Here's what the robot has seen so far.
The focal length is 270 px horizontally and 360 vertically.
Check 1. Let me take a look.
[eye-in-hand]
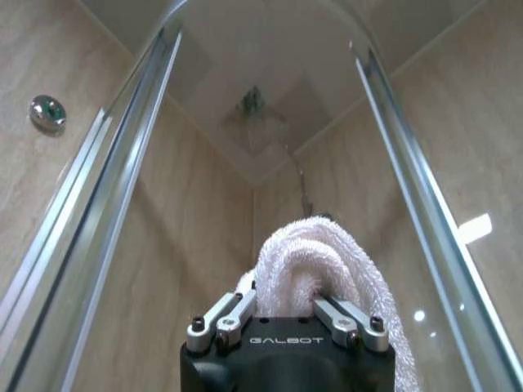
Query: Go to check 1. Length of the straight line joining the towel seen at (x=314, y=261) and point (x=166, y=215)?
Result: The distance is about 103.6 centimeters.
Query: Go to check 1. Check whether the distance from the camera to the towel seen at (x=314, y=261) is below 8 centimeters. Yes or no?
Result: no
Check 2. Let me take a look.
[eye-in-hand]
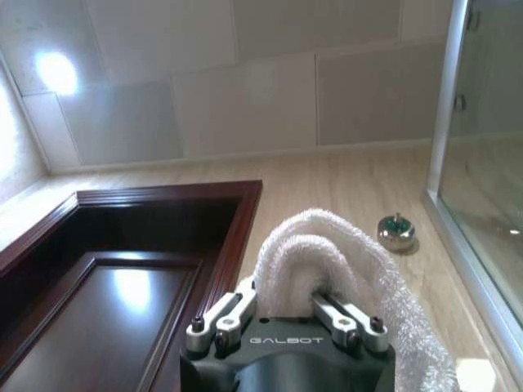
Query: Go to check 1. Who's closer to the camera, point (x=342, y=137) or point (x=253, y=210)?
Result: That's point (x=342, y=137).
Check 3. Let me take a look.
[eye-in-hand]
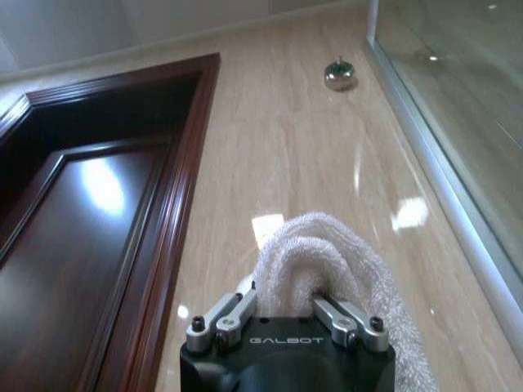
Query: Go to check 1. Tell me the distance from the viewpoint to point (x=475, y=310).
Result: It's roughly 38.1 centimeters from the lens.
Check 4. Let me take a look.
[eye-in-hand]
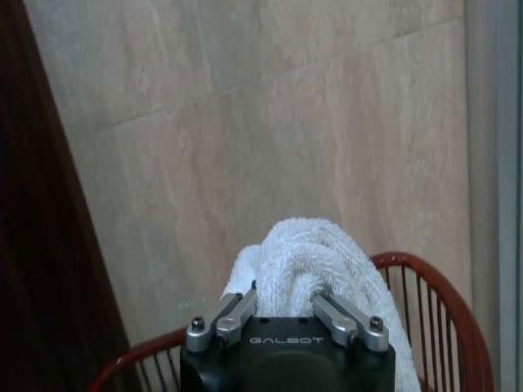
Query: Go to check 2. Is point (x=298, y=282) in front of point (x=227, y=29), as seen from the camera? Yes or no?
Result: yes
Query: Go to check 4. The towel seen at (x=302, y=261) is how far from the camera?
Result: Approximately 16.3 centimeters.
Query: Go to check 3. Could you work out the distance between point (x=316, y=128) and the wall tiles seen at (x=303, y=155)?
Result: roughly 9.2 centimeters
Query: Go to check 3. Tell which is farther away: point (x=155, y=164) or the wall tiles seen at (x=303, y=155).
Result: Point (x=155, y=164), it's more distant.
